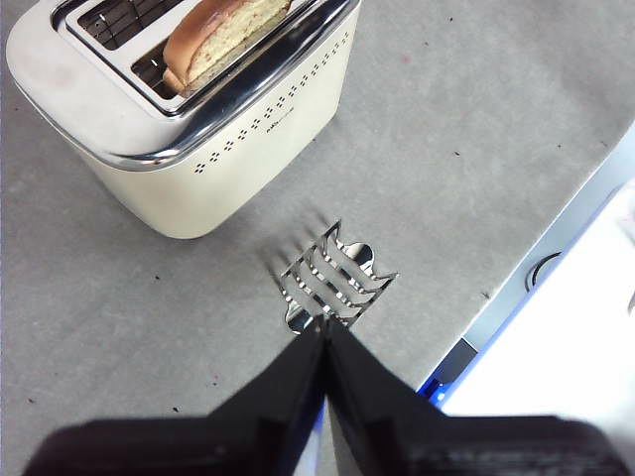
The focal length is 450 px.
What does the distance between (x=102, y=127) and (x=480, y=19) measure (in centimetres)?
49.4

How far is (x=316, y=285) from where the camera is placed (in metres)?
0.453

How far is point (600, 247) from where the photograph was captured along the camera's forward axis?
50.0 cm

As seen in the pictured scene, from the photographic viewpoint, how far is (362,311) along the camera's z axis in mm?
450

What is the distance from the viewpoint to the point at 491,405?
1.437ft

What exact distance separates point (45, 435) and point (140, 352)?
100 mm

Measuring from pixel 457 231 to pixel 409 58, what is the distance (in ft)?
0.731

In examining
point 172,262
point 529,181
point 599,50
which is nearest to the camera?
point 172,262

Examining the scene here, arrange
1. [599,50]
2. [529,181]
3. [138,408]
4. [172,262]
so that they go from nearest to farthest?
[138,408], [172,262], [529,181], [599,50]

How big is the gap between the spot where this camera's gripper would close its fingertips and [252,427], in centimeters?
6.9

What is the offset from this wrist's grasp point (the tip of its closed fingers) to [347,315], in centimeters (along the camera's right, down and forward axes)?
(2.2, 4.7, 32.4)

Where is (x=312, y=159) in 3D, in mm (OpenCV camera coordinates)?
(-14, -87, 493)

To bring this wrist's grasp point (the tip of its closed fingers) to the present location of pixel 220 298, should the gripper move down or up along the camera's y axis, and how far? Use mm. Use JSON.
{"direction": "down", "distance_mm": 29}

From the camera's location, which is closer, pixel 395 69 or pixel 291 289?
pixel 291 289

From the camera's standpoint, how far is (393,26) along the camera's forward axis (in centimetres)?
55.8

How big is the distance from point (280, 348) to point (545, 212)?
0.326m

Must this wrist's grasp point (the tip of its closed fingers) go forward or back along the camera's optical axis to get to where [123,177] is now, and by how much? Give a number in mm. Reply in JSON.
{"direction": "forward", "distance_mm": 174}

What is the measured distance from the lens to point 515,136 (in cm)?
53.0

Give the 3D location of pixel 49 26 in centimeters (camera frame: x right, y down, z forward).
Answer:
(-18.1, -14.0, 29.6)

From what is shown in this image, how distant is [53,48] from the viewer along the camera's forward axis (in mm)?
292

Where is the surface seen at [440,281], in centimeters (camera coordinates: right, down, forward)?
(11.9, 4.4, 46.8)

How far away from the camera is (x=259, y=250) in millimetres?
456

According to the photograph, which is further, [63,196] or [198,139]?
[63,196]

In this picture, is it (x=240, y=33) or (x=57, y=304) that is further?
(x=57, y=304)

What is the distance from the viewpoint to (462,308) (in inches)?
18.19

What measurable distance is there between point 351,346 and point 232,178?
0.289m

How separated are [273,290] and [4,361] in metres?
0.245
